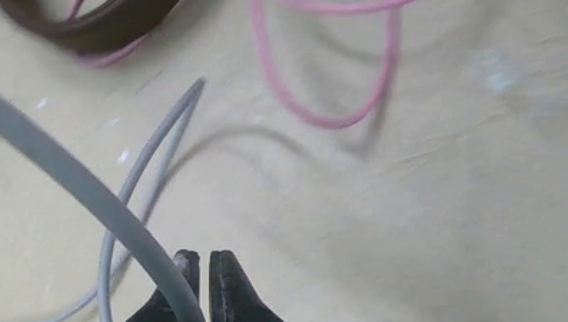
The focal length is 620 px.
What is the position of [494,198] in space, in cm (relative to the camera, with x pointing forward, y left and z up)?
(25.8, -8.3, -1.5)

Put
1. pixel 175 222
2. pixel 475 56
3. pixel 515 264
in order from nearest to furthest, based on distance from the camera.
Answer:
1. pixel 515 264
2. pixel 475 56
3. pixel 175 222

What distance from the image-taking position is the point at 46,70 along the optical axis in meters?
0.361

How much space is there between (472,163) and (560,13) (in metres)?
0.069

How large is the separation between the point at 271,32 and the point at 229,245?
106mm

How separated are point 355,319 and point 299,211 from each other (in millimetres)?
54

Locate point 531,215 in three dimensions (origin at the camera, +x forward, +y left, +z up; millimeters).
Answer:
(252, -95, -22)

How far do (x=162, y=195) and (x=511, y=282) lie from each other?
0.543 feet

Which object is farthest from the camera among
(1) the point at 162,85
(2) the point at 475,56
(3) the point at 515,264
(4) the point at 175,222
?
(1) the point at 162,85

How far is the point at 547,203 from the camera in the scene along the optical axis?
0.250 metres

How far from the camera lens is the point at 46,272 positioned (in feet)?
1.080

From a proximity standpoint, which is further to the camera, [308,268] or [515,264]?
[308,268]

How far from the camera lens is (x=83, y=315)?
1.032ft

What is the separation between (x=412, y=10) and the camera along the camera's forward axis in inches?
11.32

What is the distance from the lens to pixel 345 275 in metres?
0.271

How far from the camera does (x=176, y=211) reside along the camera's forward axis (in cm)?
30.8

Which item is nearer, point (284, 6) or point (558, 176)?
point (558, 176)

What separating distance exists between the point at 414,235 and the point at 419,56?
0.078 metres

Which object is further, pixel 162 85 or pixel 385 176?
pixel 162 85

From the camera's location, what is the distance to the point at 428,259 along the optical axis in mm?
261

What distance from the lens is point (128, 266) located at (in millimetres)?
311

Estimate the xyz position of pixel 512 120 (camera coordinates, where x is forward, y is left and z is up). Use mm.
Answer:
(262, -91, 16)
